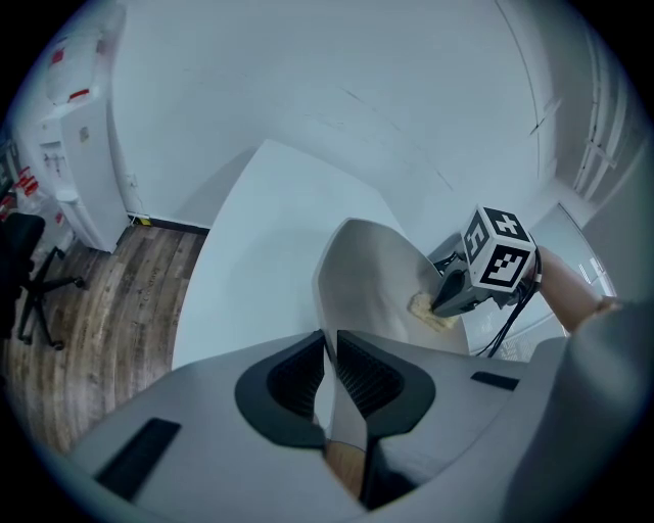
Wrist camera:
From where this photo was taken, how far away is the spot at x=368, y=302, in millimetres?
214 mm
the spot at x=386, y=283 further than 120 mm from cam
yes
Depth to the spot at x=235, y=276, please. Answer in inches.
6.7 in
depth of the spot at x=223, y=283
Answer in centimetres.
15.6 cm
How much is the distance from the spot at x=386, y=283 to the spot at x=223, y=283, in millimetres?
234 mm
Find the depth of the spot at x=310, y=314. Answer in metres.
0.197 m
